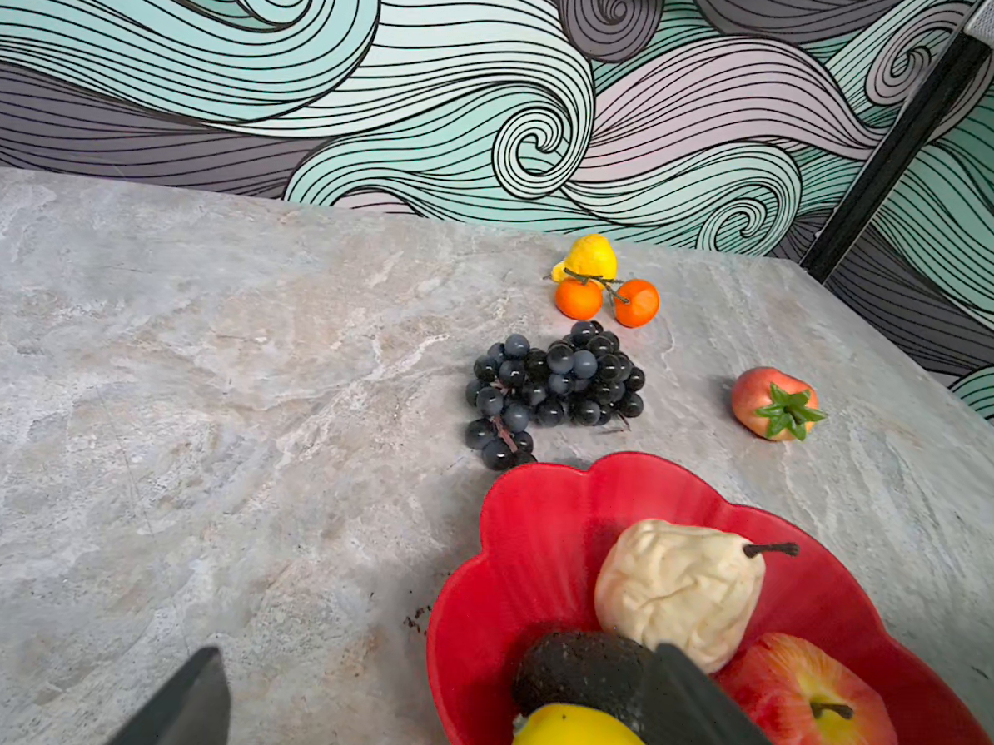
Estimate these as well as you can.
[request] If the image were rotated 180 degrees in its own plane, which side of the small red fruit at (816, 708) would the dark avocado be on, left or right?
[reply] right
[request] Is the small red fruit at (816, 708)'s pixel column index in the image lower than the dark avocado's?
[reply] no
